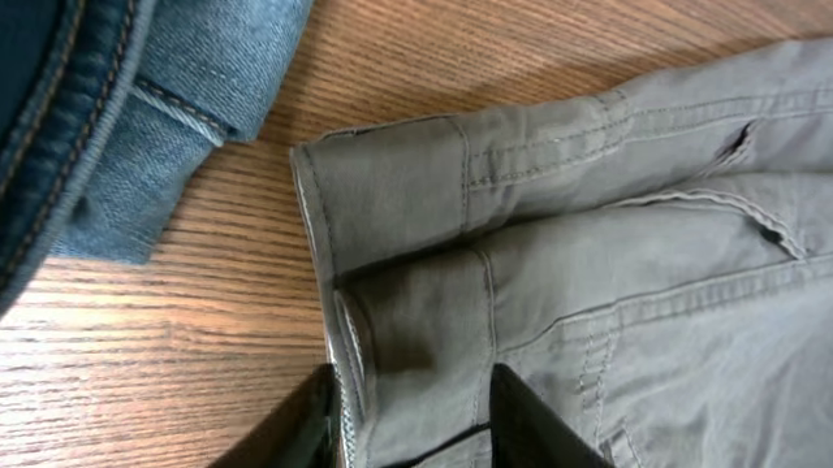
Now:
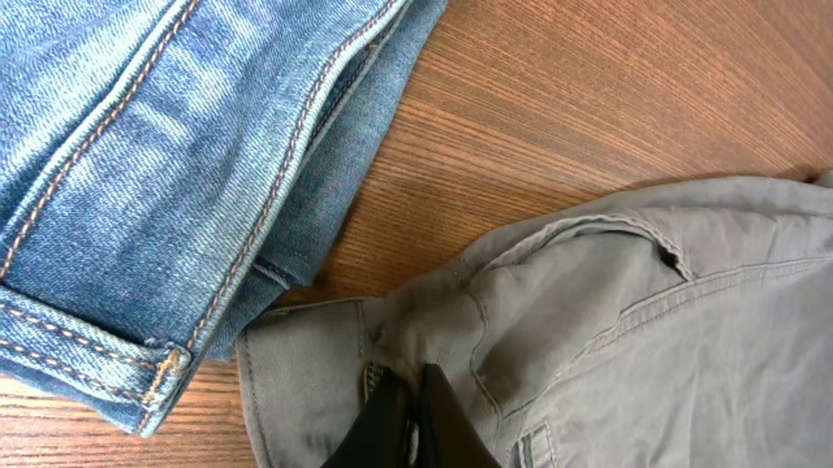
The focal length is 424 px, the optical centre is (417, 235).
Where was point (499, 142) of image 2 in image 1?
out of view
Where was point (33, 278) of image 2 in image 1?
out of view
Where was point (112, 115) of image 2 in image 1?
out of view
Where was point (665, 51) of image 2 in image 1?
out of view
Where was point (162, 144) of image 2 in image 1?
out of view
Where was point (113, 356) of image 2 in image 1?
out of view
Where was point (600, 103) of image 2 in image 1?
out of view
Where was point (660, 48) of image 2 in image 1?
out of view
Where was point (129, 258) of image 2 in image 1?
out of view
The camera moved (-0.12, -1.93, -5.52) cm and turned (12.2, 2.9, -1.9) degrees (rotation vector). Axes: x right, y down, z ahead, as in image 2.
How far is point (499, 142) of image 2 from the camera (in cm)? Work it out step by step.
Same point in image 1: out of view, so can't triangulate
Estimated depth ≈ 19.0 cm
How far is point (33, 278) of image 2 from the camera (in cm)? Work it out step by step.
Same point in image 1: out of view, so can't triangulate
Estimated depth ≈ 7.3 cm
